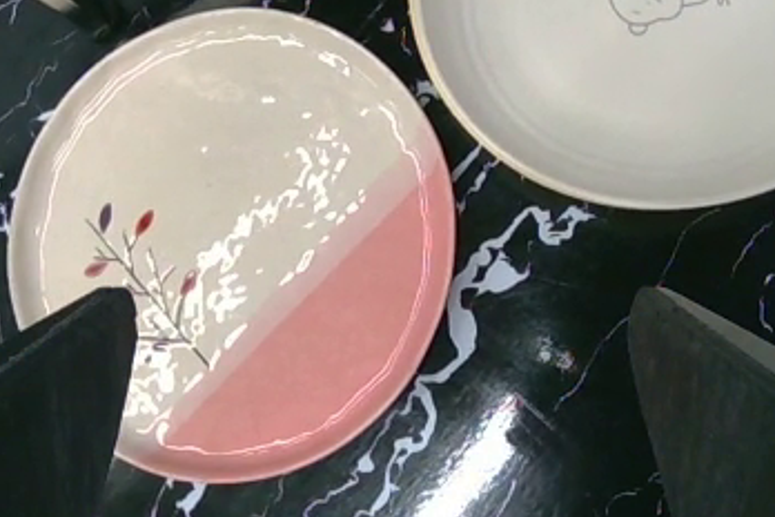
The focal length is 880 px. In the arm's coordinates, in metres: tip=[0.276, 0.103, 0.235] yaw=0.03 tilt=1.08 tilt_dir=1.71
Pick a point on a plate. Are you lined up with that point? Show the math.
Plate: pixel (239, 170)
Spot straight below the gripper: (491, 348)
Offset right in the picture ≈ -0.111 m
Offset up in the picture ≈ 0.080 m
Picture right, in the arm's axes = (cos(yaw), sin(yaw)) = (cos(0.03), sin(0.03)) = (1.000, 0.030)
Picture up, in the arm's axes = (-sin(yaw), cos(yaw)) = (-0.030, 1.000)
Move = offset right * picture right + offset up * picture up = -0.111 * (1.000, 0.030) + 0.080 * (-0.030, 1.000) = (-0.113, 0.077) m
Target = tip + move = (0.276, 0.103) + (-0.113, 0.077) = (0.163, 0.180) m
Distance to move = sqrt((-0.113)^2 + 0.077^2) = 0.137 m
Lined up (within 0.02 m)? 0.137 >= 0.02, so no
